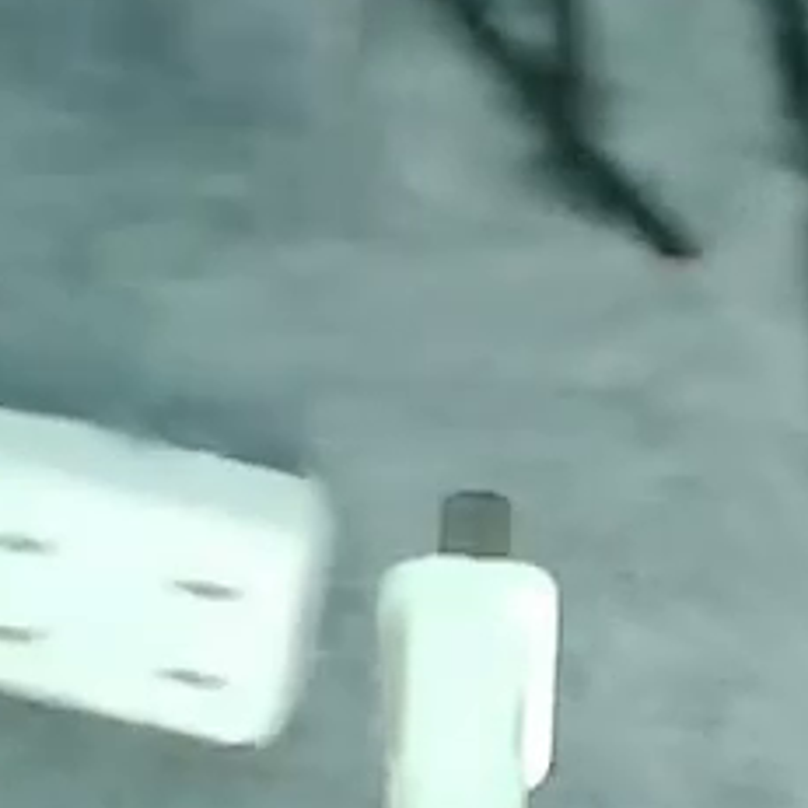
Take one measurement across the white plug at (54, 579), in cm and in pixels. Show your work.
Physical size ≈ 3.3 cm
Endpoints: (26, 697), (91, 429)
Size in the image = √((91 − 26)² + (697 − 429)²) = 276 px
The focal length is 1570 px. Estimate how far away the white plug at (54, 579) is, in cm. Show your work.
Depth = focal length × physical size / size in the image = 1570 × 3.3 / 276 = 18.8 cm
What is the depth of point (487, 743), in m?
0.13
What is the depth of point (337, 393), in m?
0.19
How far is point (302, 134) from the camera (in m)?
0.17
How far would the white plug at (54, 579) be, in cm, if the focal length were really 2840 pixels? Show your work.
Depth = focal length × physical size / size in the image = 2840 × 3.3 / 276 = 34.0 cm
